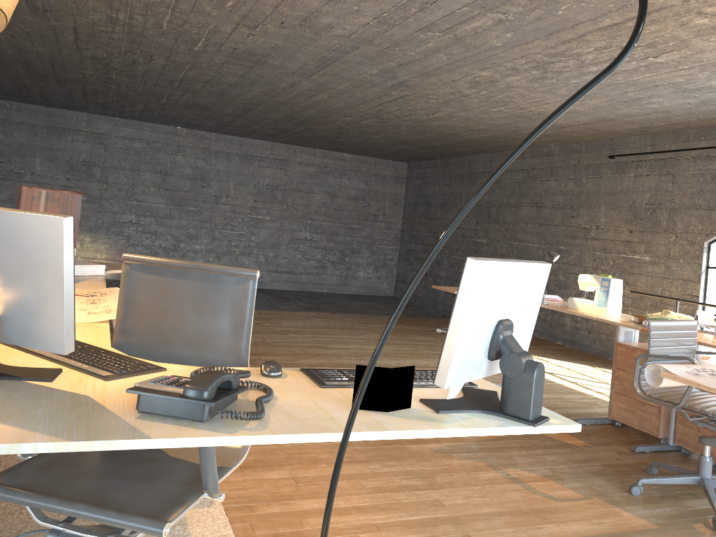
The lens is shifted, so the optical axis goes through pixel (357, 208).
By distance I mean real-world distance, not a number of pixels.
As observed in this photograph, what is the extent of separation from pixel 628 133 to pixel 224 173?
6.52m

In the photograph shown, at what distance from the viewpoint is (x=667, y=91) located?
497 cm

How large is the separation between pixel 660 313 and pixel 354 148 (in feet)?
23.7

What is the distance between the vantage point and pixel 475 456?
3350 millimetres

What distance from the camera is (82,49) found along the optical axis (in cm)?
562

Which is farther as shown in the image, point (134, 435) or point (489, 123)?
point (489, 123)

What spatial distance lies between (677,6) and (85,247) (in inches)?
355

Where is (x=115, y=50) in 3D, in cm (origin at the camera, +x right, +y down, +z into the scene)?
(-218, -142, 554)

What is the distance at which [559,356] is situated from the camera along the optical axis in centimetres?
671

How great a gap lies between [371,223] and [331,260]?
3.47 feet

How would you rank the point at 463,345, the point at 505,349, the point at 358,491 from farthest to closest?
the point at 358,491, the point at 505,349, the point at 463,345

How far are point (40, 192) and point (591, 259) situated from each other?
232 inches

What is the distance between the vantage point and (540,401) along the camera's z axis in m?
1.54

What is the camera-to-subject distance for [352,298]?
424 inches

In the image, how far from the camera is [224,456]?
1748 mm

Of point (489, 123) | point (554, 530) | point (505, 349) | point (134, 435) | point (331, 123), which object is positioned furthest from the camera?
point (331, 123)

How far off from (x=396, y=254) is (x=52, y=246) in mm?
10688

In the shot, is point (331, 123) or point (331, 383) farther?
point (331, 123)

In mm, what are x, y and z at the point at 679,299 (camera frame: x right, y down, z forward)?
(2845, 805, 5453)

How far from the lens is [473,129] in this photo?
297 inches

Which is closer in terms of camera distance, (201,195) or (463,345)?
(463,345)

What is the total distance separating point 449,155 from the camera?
1023 cm

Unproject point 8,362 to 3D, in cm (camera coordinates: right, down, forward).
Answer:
(-88, 39, 155)
